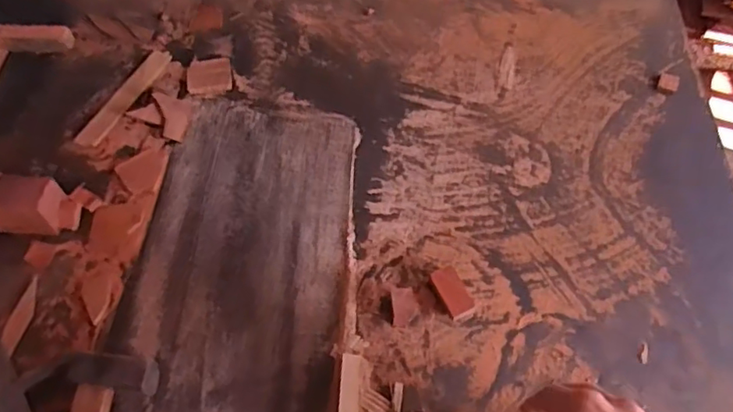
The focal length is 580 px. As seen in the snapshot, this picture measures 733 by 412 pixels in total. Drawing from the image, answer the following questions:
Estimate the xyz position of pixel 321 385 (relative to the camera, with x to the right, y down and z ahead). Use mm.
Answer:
(-43, 172, 557)

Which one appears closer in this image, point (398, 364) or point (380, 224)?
point (398, 364)

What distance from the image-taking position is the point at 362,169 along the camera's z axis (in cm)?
69.5

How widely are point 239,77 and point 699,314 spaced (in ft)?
2.000

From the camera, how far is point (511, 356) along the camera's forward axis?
579 millimetres

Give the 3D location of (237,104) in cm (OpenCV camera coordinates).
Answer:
(-16.6, -13.1, 74.5)

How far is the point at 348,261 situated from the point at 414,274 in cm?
7.2

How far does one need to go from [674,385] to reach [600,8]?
53.1 centimetres

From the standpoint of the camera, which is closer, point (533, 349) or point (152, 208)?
point (533, 349)

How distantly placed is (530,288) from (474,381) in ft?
0.390

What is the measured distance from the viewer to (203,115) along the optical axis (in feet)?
2.410

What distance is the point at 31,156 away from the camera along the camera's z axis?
0.703 meters

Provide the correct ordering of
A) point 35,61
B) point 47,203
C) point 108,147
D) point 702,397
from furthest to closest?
point 35,61, point 108,147, point 47,203, point 702,397

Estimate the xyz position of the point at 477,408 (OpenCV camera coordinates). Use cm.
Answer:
(10.6, 19.2, 55.2)

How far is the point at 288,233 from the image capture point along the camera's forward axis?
64.6cm

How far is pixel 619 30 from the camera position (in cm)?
80.8

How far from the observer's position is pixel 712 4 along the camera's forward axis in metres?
1.447

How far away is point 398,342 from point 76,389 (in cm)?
30.0

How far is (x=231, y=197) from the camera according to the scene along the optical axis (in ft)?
2.206

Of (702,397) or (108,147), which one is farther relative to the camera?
(108,147)

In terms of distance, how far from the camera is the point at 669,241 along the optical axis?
64.4cm

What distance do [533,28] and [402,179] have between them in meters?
0.319

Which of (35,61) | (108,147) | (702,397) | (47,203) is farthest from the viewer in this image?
(35,61)
